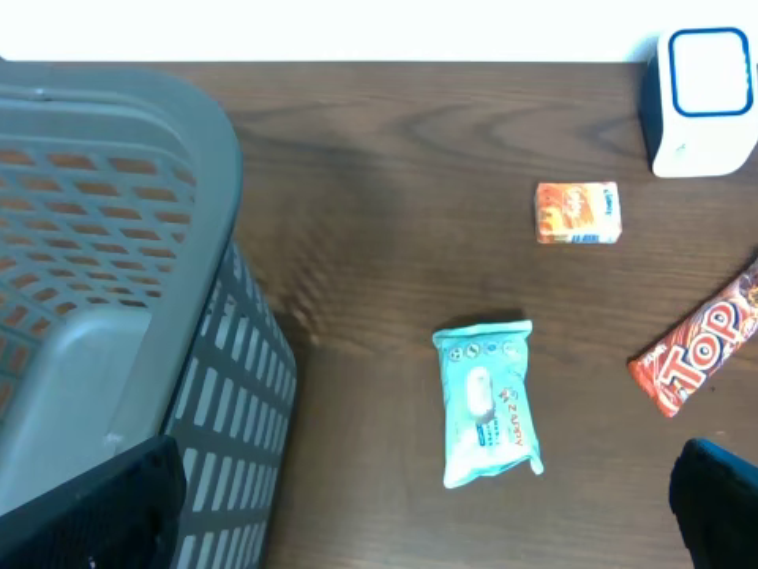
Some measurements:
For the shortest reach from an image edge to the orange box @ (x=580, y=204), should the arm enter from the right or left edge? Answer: right
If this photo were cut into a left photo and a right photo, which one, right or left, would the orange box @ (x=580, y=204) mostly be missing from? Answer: left
